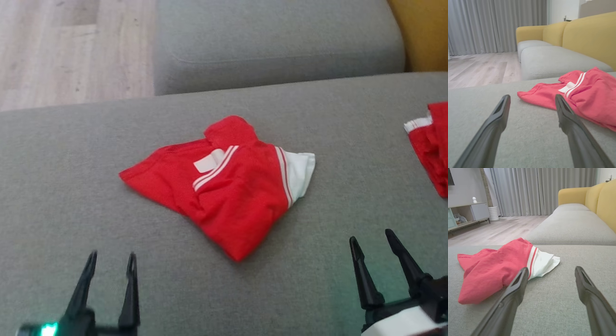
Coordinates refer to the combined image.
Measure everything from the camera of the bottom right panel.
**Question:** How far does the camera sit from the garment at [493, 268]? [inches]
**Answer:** 9.2 in

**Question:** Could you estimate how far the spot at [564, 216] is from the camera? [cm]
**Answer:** 106.6 cm

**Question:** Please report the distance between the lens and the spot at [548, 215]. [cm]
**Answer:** 364.3 cm

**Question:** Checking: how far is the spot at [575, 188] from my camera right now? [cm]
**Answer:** 254.5 cm

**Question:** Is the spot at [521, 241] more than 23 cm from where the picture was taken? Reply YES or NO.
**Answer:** YES

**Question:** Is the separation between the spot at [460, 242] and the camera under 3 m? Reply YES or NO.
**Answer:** YES

